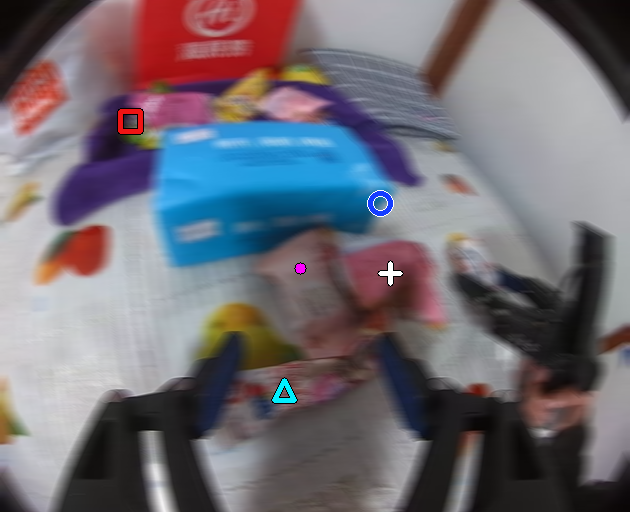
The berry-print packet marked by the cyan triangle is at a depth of 112 mm.
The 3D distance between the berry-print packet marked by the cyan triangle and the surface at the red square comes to 307 mm.
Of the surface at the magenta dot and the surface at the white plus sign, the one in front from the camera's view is the surface at the white plus sign.
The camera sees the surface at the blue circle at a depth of 166 mm.
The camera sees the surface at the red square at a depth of 176 mm.
